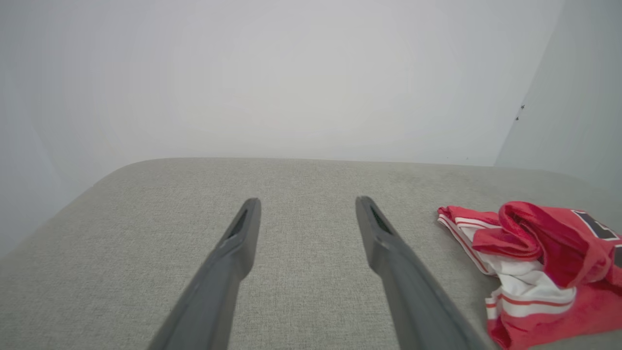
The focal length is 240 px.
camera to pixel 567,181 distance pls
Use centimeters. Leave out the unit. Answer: 50.0
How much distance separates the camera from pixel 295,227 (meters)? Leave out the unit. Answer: 0.303
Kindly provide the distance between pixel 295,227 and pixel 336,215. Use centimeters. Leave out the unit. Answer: 6.1
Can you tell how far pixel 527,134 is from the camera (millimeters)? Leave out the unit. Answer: 769
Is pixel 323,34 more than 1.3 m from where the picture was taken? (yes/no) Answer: No.
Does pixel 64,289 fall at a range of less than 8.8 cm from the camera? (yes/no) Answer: No.
